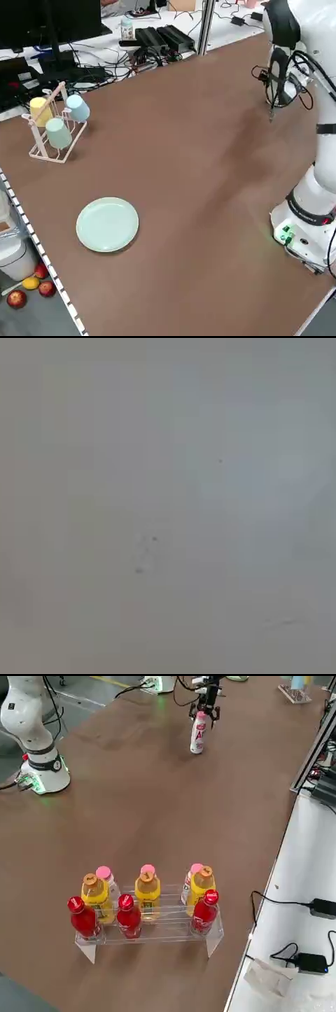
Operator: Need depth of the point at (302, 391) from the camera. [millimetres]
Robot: 523
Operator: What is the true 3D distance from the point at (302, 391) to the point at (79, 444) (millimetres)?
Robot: 173
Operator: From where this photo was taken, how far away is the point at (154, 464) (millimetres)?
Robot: 507
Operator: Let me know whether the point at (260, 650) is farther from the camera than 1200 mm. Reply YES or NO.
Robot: NO.
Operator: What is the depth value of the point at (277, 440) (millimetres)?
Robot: 523
